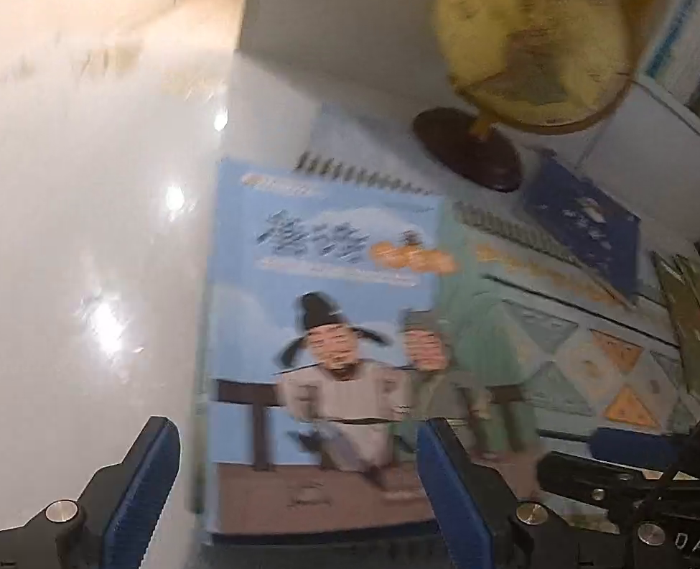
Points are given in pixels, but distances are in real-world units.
[request] how far away is the spot at pixel (407, 319) from the spot at pixel (624, 455)
Roughly is fine.
[reply] 14 cm
[request] How far is the spot at pixel (155, 253) from the spot at pixel (94, 514)? Roughly is fine.
[reply] 22 cm
[request] Guess how far the spot at pixel (407, 319) is from the lens. Roughly is fine.
[reply] 23 cm
[request] From the camera's viewpoint, is the spot at pixel (94, 514) closer in than the spot at pixel (352, 367)?
[reply] Yes
[request] farther from camera: the spot at pixel (338, 232) than the spot at pixel (165, 105)?
[reply] No
[request] What's the 3D distance the spot at pixel (352, 367) to the spot at pixel (338, 232)? Roughly is fine.
[reply] 9 cm
[request] What's the distance to the spot at pixel (624, 455) from the camera position? Roughly is fine.
[reply] 19 cm
